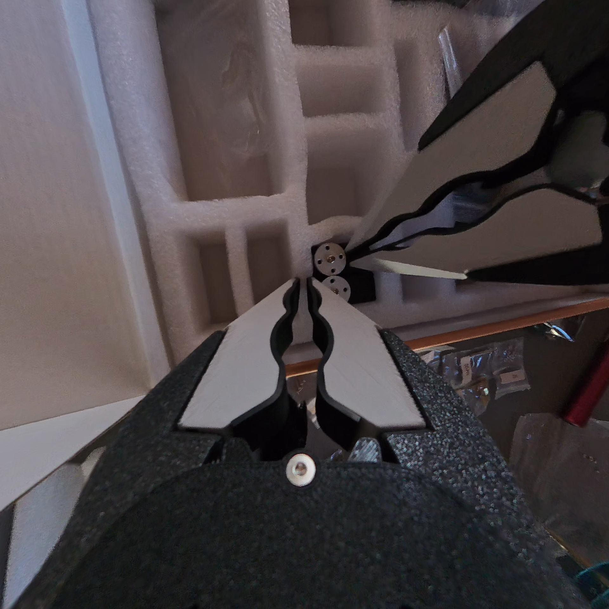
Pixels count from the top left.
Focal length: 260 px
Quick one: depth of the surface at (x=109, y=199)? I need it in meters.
approx. 0.117 meters
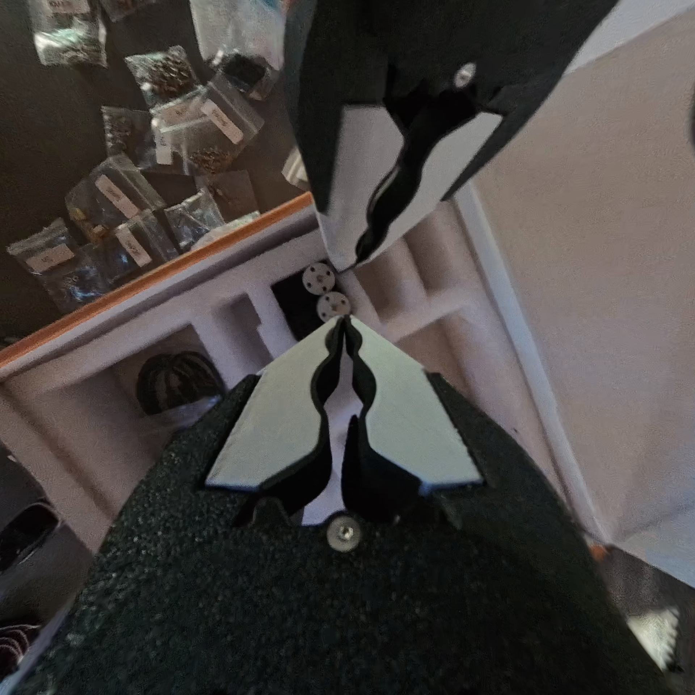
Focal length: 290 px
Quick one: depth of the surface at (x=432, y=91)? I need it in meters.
approx. 0.104 meters
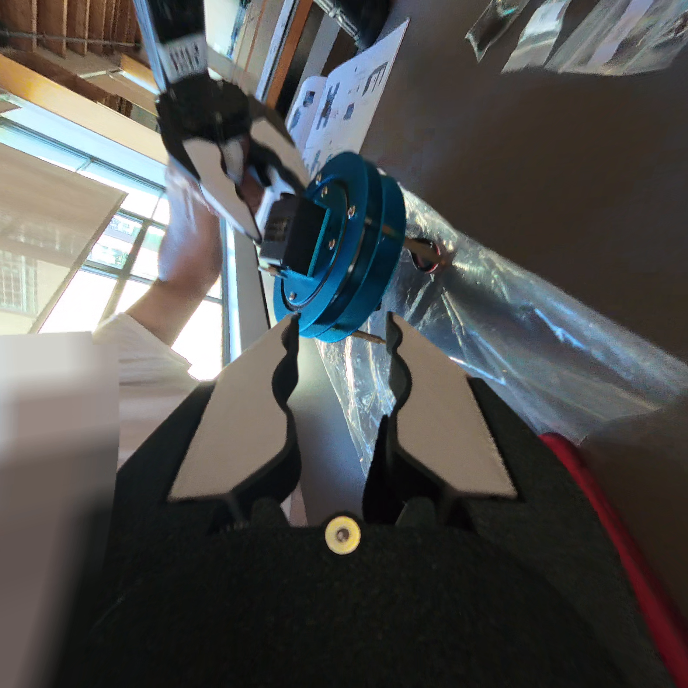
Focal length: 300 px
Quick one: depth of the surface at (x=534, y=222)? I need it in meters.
approx. 0.152 meters
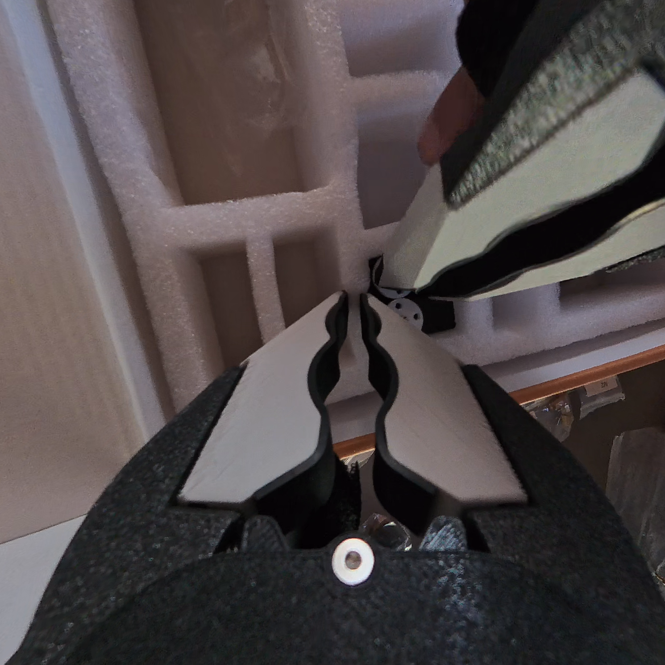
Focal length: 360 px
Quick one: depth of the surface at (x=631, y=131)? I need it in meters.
approx. 0.064 meters
